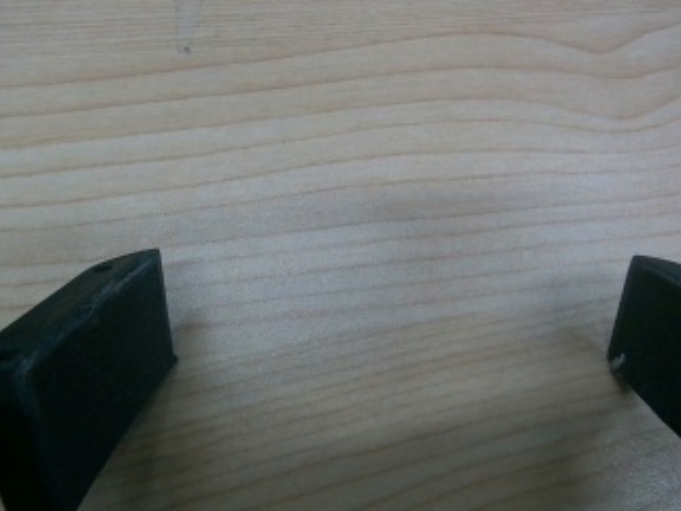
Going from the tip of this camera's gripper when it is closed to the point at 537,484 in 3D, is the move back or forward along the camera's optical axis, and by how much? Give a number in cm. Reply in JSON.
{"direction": "back", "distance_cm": 2.5}

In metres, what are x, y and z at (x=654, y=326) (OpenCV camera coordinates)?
(0.053, 0.012, 0.077)

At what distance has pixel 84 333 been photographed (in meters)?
0.06

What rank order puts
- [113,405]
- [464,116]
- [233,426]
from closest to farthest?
1. [113,405]
2. [233,426]
3. [464,116]

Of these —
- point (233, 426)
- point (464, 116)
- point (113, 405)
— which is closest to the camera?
point (113, 405)

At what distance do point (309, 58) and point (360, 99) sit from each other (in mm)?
21

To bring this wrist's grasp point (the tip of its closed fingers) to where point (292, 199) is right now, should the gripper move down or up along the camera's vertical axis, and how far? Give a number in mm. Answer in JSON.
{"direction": "up", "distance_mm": 22}

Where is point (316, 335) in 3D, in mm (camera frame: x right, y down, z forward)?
(-5, 17, 100)

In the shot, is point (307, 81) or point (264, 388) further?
point (307, 81)

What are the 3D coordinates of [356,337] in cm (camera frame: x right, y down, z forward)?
(0.3, 1.8, 10.0)

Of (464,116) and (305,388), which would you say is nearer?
(305,388)

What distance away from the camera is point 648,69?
0.431ft

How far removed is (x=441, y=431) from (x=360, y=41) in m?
0.11

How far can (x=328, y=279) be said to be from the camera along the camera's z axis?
106 mm

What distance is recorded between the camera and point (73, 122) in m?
0.12

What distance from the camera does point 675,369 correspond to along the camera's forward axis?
7.3 cm

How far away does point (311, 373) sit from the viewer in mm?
97

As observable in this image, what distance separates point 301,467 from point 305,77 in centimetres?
10.1

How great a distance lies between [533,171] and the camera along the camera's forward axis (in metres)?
0.12

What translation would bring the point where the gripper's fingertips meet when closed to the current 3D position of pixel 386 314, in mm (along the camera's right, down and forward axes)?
(-1, 5, -11)

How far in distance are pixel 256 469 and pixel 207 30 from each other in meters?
0.12

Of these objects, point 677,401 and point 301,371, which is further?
point 301,371

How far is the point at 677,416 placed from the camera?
0.07 metres

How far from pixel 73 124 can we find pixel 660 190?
0.506 ft

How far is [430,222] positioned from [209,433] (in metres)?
0.07

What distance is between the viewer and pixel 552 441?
0.09 meters

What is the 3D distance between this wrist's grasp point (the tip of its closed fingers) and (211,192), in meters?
0.05
